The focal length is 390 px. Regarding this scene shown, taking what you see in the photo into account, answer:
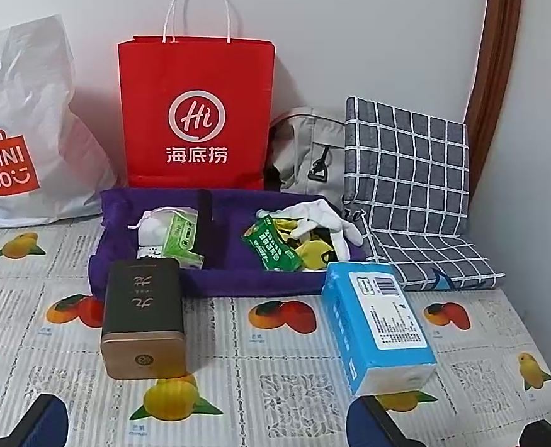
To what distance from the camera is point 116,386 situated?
0.334m

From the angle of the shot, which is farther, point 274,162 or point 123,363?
point 274,162

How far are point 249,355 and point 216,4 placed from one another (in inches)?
21.98

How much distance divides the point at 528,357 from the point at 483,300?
0.397 ft

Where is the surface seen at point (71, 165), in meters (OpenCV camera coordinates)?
(-0.282, -0.092, 0.490)

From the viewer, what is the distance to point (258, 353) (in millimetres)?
402

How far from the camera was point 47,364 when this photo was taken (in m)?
0.334

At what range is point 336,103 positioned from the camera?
0.730 m

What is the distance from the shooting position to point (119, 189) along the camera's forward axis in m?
0.572

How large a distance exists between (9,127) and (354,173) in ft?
1.633

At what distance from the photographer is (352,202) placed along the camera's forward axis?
1.967ft

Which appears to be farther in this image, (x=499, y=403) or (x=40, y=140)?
(x=40, y=140)

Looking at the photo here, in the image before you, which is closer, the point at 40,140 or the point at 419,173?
the point at 40,140

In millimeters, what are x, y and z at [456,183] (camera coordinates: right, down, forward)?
(336, -84, 659)

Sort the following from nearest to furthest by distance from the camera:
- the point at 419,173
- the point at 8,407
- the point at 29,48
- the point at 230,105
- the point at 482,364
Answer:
the point at 8,407
the point at 29,48
the point at 482,364
the point at 230,105
the point at 419,173

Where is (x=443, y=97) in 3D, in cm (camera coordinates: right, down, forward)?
(37.4, -28.6, 76.5)

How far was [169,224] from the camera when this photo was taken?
1.624 feet

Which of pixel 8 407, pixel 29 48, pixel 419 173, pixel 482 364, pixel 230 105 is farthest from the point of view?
pixel 419 173

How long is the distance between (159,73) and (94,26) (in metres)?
0.183

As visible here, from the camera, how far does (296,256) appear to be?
48.6 centimetres

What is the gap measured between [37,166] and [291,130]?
40.5 cm

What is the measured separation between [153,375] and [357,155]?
428 mm

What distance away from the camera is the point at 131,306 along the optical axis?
0.346 m
